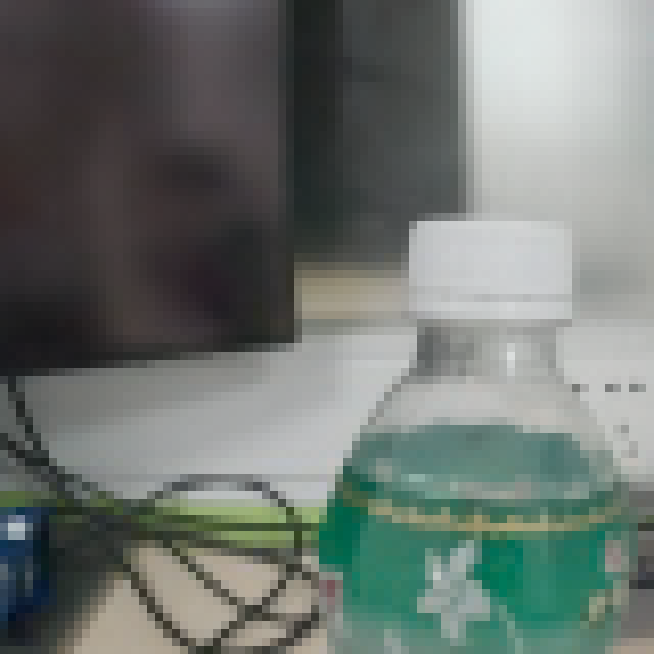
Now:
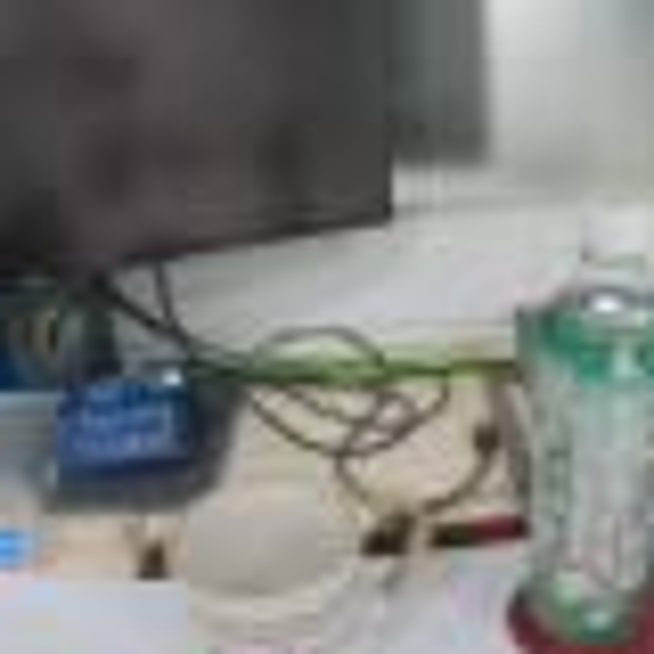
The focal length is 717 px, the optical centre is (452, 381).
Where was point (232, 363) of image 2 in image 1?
[120, 512]
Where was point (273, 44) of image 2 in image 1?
[135, 94]
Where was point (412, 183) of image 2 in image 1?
[364, 290]
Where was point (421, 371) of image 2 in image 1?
hidden
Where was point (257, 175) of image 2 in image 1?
[113, 271]
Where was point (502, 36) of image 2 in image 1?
[472, 91]
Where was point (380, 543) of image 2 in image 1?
out of view
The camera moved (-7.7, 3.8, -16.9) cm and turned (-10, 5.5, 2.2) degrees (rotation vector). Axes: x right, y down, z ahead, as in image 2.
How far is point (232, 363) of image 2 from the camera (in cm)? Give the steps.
Same point in image 1: (120, 512)
Lens distortion: too large to triangulate
Estimated depth ~ 60.7 cm
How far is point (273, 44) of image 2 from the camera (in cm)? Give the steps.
Same point in image 1: (135, 94)
Lens distortion: too large to triangulate
Estimated depth ~ 44.8 cm
